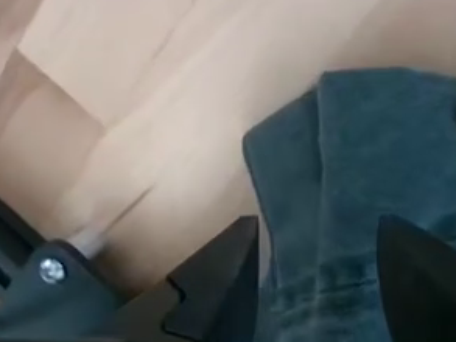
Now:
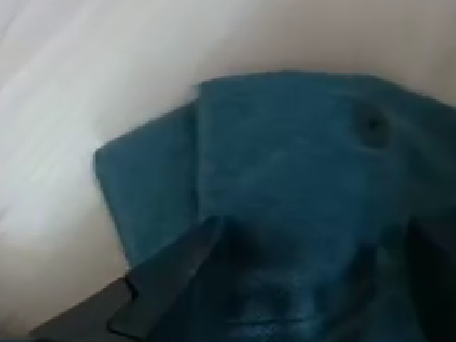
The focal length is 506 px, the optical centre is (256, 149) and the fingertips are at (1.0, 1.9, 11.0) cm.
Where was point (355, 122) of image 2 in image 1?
[453, 115]
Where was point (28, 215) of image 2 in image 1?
[179, 183]
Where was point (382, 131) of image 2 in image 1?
out of view
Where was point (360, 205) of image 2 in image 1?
[450, 186]
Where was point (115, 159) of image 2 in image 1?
[258, 138]
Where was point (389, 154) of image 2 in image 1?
out of view
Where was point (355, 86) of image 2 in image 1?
[453, 85]
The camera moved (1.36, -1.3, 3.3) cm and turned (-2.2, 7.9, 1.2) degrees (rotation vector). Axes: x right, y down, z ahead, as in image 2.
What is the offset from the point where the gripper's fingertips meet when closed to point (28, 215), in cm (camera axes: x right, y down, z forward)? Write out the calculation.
In image 1: (179, 183)
Lens distortion: small
With the camera's turn undone = (179, 183) rotated by (2.2, -7.9, -1.2) degrees = (106, 167)
Disparity in x = 106 − 28 = 78 px
Pixels from centre = 106 − 256 = -150 px
Depth = (focal length × move right − pixels from centre × move ahead) ÷ disparity = (506 × 1.36 − (-150) × 3.3) ÷ 78 = (688.16 − (-495)) ÷ 78 = 1183.16 ÷ 78 = 15.2 cm
Right of the camera = (x − centre x) × depth ÷ focal length = (28 − 256) × 15.2 ÷ 506 = -6.8 cm
Down from the camera = (y − centre y) × depth ÷ focal length = (215 − 149) × 15.2 ÷ 506 = 2.0 cm
Offset = (right, down, depth) − fingertips = (-6.8, 2.0, 15.2) − (1.0, 1.9, 11.0) = (-7.8, 0.1, 4.2) cm
Between the fingers? no
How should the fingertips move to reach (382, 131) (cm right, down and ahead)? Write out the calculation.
In image 1: out of view, so can't triangulate
Depth ≈ 11.3 cm
Right of the camera = (x − centre x) × depth ÷ focal length = (382 − 256) × 11.3 ÷ 506 = 2.8 cm
Down from the camera = (y − centre y) × depth ÷ focal length = (131 − 149) × 11.3 ÷ 506 = -0.4 cm
Offset = (right, down, depth) − fingertips = (2.8, -0.4, 11.3) − (1.0, 1.9, 11.0) = (1.8, -2.3, 0.3) cm
Between the fingers? no
